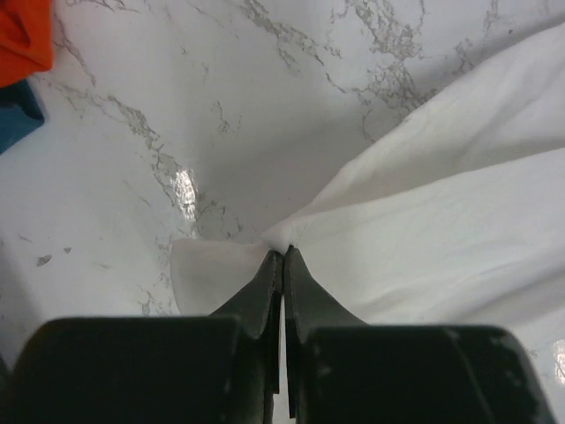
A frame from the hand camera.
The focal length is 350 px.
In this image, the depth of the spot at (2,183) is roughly 0.195 m.
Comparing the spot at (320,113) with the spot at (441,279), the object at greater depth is the spot at (441,279).
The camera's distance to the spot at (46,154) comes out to 0.196 m.
